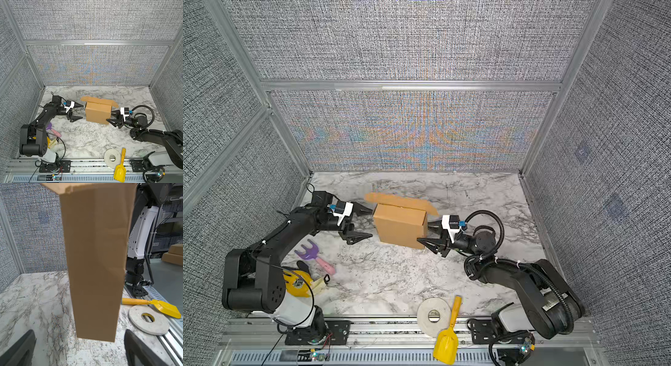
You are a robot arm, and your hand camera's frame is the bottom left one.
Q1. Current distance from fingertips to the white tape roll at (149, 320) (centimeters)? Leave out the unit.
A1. 38.9

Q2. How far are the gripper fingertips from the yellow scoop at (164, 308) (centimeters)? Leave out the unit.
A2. 43.4

